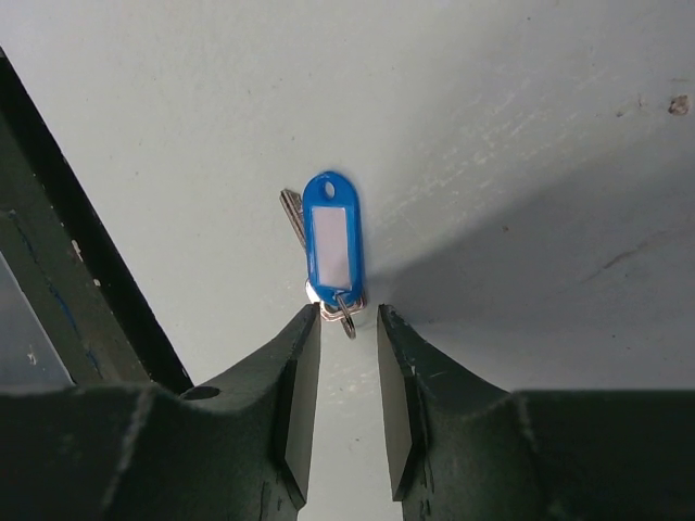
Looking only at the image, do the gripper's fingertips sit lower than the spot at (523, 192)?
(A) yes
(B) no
A
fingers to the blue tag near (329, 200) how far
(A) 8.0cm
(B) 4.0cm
B
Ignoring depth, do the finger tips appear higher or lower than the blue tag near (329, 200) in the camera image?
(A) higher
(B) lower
B
